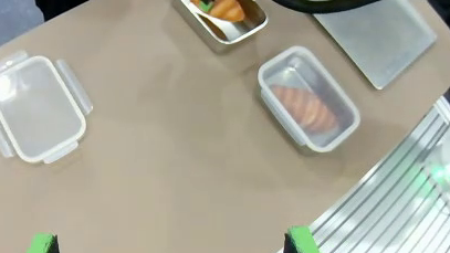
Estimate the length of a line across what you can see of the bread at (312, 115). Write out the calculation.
Actual span ≈ 11.3 cm
Endpoints: (287, 87), (327, 131)
Span in the image = √((327 − 287)² + (131 − 87)²) = 59 px
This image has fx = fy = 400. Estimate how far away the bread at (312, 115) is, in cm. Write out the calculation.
Distance = focal length × actual span / span in the image = 400 × 11.3 / 59 = 76.6 cm
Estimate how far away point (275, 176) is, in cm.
68.9
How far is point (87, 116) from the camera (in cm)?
68.7
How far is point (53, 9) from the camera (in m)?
0.958
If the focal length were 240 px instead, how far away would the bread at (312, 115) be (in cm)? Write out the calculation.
Distance = focal length × actual span / span in the image = 240 × 11.3 / 59 = 46.0 cm
